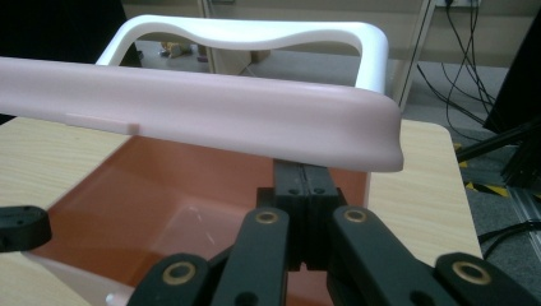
Prompt: Where in the image do you see the lid, and how far from the camera (in centimeters)?
Response: (204, 117), 9.5 cm

